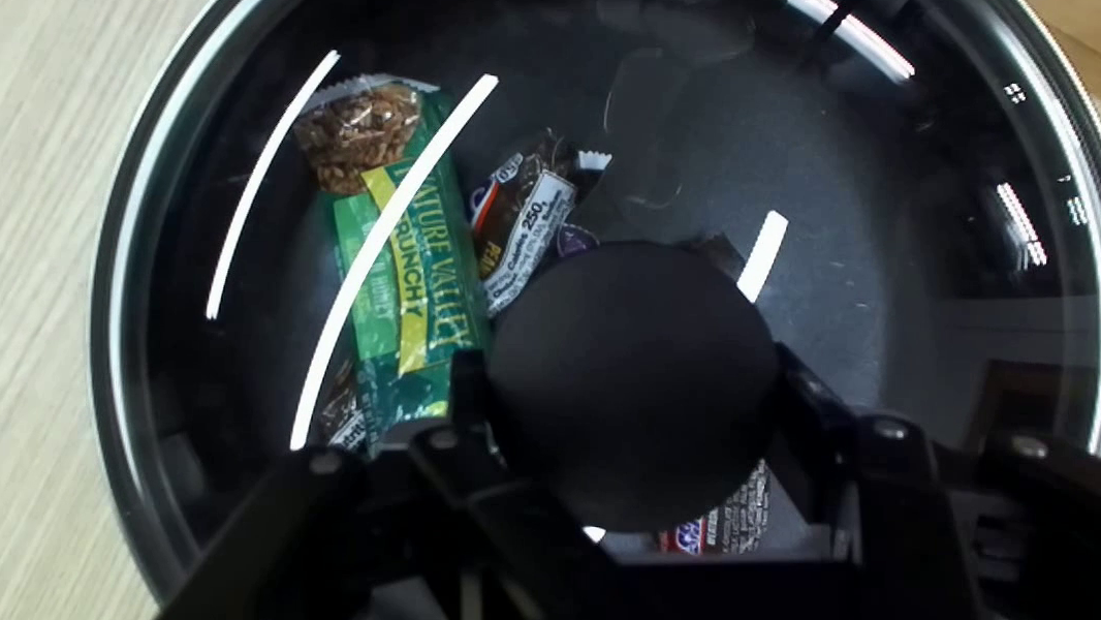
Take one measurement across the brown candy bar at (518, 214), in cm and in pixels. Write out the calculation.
Physical span: about 3.0 cm
Opposite edges: (480, 188), (554, 239)
Apparent span = sqrt((554 - 480)^2 + (239 - 188)^2) = 90 px
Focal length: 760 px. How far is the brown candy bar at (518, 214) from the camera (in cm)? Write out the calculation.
Depth = focal length * physical span / apparent span = 760 * 3.0 / 90 = 25.3 cm
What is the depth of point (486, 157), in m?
0.26
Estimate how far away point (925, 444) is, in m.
0.12
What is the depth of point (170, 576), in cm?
20.2
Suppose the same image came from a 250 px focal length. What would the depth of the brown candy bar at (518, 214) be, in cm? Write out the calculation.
Depth = focal length * physical span / apparent span = 250 * 3.0 / 90 = 8.3 cm
